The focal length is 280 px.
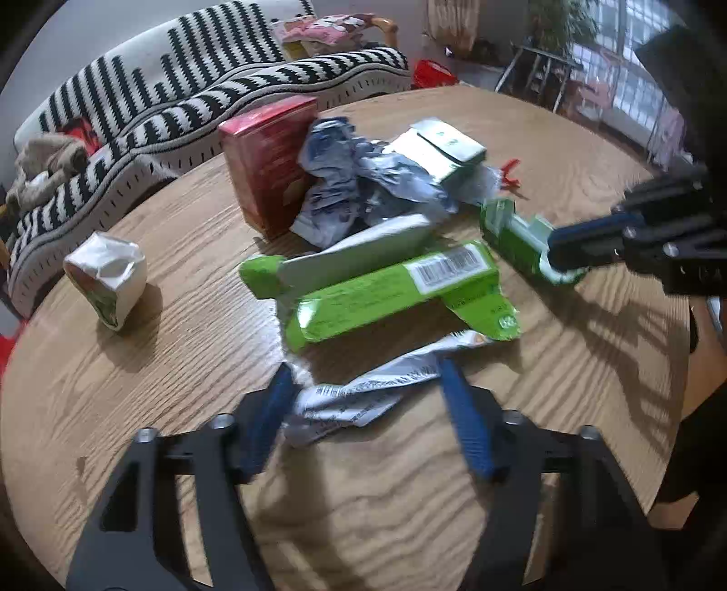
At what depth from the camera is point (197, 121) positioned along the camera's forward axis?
1.775 ft

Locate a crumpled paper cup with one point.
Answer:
(110,277)

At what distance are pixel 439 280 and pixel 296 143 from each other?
4.38 inches

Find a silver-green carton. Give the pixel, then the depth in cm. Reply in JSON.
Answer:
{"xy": [445, 150], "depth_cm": 17.1}

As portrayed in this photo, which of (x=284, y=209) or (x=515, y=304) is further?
(x=284, y=209)

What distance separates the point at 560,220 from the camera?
0.188m

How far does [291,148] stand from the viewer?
0.465 feet

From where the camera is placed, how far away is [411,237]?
129mm

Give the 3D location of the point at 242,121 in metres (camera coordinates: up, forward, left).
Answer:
(0.092, 0.117, 0.065)

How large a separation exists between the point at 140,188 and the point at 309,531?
795 mm

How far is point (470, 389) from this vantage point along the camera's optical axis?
92 millimetres

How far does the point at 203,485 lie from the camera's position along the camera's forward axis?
0.153ft

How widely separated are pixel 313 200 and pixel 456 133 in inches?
4.63

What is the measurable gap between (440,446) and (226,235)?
0.670 feet

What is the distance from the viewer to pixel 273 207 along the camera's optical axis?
0.166 m

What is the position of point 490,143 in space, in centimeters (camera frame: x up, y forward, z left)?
(18.2, 27.5, -15.0)

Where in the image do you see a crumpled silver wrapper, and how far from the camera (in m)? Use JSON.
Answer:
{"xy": [359, 401], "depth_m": 0.109}

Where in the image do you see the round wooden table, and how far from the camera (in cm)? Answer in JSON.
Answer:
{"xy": [182, 364], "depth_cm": 13.4}

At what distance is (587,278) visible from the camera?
15.1cm

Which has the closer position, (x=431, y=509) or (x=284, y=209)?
(x=431, y=509)

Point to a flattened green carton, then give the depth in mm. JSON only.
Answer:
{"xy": [391, 286], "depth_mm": 120}

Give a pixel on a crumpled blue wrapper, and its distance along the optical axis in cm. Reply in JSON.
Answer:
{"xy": [359, 182], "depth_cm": 16.3}

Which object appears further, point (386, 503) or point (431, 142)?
point (431, 142)
